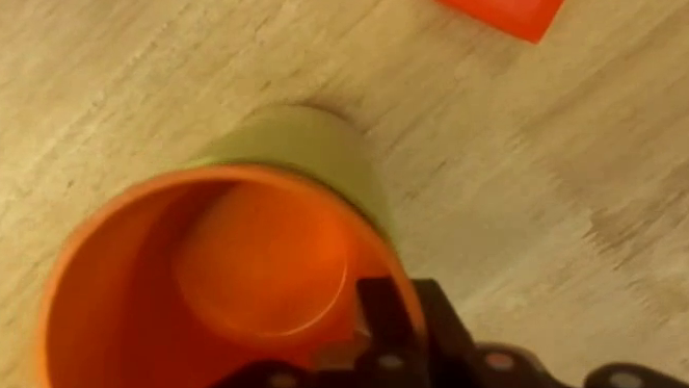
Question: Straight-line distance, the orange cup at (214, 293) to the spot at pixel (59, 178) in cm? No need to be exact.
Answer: 8

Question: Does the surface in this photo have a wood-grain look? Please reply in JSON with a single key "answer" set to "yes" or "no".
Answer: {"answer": "yes"}

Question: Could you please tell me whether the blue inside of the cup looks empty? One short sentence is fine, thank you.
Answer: The inside of the cup is orange, not blue, and it looks empty.

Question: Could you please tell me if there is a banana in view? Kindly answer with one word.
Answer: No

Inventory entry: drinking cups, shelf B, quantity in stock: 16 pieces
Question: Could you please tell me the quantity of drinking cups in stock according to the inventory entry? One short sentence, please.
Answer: The inventory entry lists 16 pieces in stock.

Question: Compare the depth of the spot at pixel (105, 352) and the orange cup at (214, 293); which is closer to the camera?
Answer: spot at pixel (105, 352)

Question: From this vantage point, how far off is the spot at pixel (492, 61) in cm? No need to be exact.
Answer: 26

